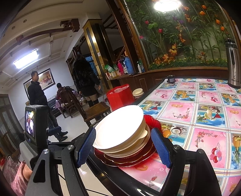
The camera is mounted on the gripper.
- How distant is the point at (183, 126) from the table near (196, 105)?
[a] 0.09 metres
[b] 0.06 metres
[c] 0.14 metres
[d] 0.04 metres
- [c]
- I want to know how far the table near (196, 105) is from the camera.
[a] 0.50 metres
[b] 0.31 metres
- [b]
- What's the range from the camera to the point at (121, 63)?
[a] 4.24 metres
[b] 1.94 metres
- [b]
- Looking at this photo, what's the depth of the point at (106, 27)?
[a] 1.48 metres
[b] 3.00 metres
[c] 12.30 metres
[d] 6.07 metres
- [b]
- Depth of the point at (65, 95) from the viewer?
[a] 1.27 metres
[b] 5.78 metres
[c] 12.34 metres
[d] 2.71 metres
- [d]
